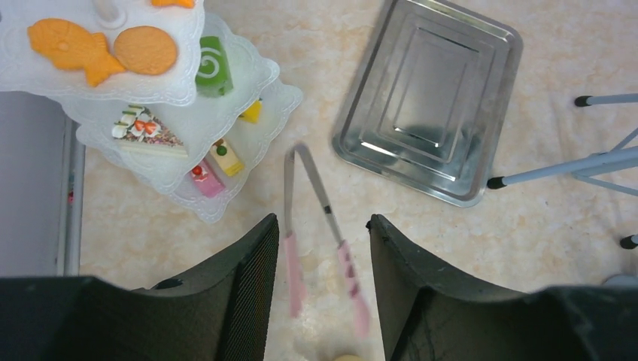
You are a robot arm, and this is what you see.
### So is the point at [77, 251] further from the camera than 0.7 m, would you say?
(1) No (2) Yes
(1) No

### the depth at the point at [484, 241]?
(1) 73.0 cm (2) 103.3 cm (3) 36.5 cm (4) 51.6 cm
(4) 51.6 cm

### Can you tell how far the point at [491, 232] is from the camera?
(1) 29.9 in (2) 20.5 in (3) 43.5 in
(2) 20.5 in

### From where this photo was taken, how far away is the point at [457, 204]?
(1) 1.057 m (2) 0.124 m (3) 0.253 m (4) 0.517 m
(4) 0.517 m

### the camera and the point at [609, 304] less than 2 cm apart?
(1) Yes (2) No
(2) No

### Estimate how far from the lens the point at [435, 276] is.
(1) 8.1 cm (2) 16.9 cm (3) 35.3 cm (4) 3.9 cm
(1) 8.1 cm

